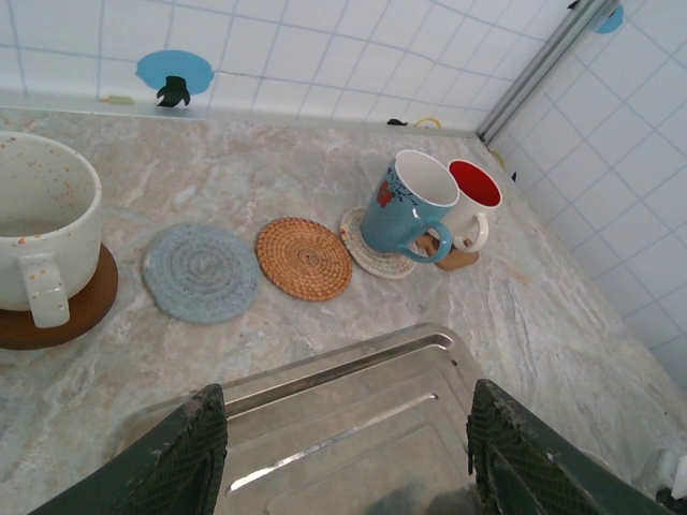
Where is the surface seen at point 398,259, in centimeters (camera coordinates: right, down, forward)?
(6.8, -0.1, 50.8)

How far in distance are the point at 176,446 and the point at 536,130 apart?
2.957ft

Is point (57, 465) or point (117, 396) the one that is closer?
point (57, 465)

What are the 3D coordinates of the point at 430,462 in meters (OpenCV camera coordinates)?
(0.079, 0.181, 0.371)

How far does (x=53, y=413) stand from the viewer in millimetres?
279

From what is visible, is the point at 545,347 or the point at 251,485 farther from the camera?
the point at 545,347

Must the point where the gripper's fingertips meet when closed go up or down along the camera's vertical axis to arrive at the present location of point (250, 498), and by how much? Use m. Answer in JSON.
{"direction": "down", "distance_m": 0.137}

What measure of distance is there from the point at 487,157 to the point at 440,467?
60.4 centimetres

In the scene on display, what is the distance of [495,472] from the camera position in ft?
0.266

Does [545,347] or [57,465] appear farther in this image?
[545,347]

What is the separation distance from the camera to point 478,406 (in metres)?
0.088

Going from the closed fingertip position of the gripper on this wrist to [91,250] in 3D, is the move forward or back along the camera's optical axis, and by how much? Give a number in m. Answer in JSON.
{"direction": "forward", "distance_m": 0.192}

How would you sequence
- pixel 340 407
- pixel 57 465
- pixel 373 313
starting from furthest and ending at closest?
1. pixel 373 313
2. pixel 340 407
3. pixel 57 465

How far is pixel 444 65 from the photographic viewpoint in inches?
27.40

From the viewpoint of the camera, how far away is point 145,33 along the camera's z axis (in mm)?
458

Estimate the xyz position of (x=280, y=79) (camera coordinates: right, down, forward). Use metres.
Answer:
(-0.086, -0.250, 0.583)

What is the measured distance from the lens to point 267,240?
44.0cm

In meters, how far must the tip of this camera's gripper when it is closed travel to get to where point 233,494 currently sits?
0.252

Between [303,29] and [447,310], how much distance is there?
0.397m

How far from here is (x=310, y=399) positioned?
36.0 centimetres

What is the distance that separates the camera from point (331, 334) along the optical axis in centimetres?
41.1

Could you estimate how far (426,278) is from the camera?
0.518 m

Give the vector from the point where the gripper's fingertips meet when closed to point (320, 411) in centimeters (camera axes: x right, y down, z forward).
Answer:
(-2.0, 9.6, 26.2)

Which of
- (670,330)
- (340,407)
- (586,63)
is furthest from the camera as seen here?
(586,63)

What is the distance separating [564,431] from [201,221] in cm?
45.4

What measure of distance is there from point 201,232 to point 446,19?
19.17 inches

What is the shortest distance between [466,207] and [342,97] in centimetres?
28.5
